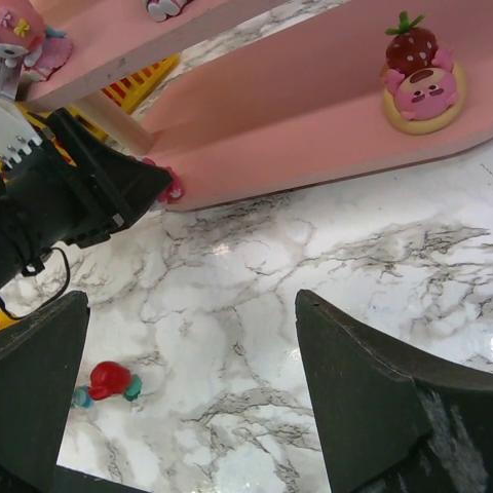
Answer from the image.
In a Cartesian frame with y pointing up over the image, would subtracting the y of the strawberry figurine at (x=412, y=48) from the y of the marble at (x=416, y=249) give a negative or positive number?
Negative.
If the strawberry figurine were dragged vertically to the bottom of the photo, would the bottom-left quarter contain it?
No.
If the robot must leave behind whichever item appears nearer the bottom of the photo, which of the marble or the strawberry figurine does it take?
The strawberry figurine.
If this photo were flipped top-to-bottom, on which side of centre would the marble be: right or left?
Right.
